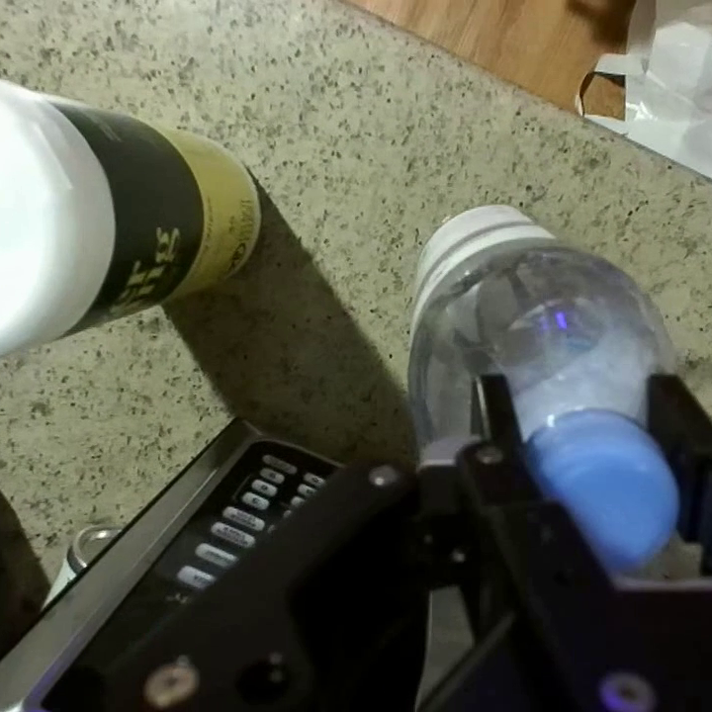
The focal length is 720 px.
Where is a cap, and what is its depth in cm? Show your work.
Position in the image: (594, 458)
Edges: (558, 417), (662, 544)
Size in the image = √((662 − 558)² + (544 − 417)²) = 164 px
Physical size ≈ 3.2 cm
Distance from the camera = focal length × physical size / size in the image = 720 × 3.2 / 164 = 14.0 cm
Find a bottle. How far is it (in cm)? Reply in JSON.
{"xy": [24, 214], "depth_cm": 19.6}
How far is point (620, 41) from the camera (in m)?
1.191
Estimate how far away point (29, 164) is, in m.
0.194
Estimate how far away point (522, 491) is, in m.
0.117
